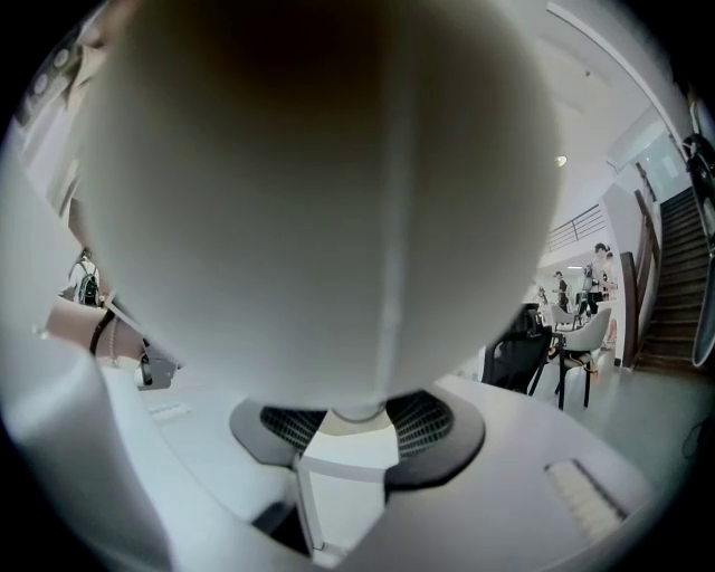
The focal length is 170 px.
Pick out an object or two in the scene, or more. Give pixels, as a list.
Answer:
- fan (312, 191)

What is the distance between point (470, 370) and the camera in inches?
65.08
